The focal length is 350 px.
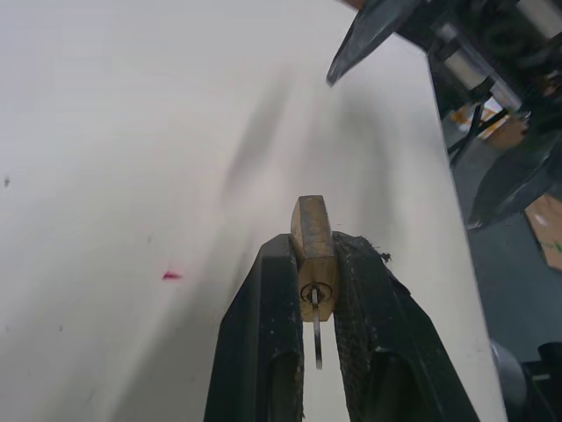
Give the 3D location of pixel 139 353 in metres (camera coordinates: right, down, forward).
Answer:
(-0.046, 0.047, 0.113)

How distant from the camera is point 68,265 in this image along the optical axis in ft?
0.393

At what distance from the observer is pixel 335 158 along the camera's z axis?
0.232m

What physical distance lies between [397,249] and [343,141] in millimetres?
90

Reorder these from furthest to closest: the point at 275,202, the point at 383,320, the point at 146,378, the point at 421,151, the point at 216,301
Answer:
the point at 421,151 → the point at 275,202 → the point at 216,301 → the point at 146,378 → the point at 383,320

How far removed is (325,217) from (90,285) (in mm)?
85

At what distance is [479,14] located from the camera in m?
0.118

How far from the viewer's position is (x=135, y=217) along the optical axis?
14.2cm

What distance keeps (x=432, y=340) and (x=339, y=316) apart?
25 mm

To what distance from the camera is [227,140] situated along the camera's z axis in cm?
19.6

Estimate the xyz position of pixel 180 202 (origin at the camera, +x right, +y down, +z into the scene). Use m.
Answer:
(-0.045, -0.004, 0.156)

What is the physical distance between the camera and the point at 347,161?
0.237m

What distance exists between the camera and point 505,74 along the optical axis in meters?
0.129

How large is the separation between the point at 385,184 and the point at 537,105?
10.8 centimetres

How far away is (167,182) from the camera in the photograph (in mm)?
160

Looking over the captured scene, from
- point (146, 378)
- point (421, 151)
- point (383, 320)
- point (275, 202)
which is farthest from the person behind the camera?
point (421, 151)

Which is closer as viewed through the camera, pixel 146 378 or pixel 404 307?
pixel 404 307

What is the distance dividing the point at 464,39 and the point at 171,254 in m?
0.139

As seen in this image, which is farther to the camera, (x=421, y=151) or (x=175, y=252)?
(x=421, y=151)

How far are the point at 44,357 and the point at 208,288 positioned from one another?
2.22 inches

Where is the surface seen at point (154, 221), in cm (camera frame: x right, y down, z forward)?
(-5.3, 0.4, 14.5)

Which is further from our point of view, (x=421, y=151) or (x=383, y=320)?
(x=421, y=151)

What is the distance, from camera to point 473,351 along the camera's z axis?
0.588ft
